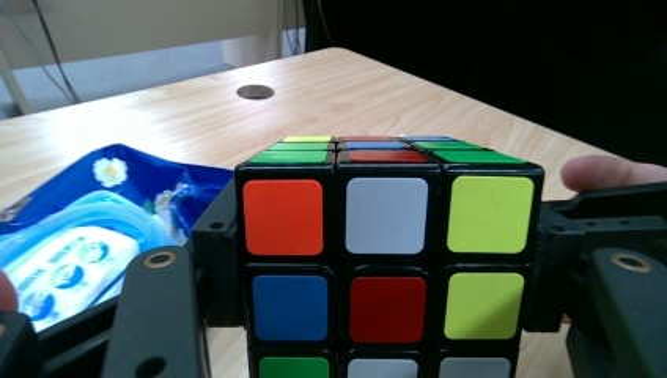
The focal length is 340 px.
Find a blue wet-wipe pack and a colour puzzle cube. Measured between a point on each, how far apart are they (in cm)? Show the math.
Blue wet-wipe pack: pixel (121, 205), depth ≈ 22.6 cm
Colour puzzle cube: pixel (387, 221), depth ≈ 6.9 cm
Offset across the image ≈ 15.2 cm
Depth offset = 22.6 - 6.9 = 15.7 cm
Total distance = sqrt(offset across the image^2 + depth offset^2) = sqrt(15.2^2 + 15.7^2) = 21.9 cm
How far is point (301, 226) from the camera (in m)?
0.070
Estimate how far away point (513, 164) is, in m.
0.068
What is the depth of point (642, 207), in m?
0.132
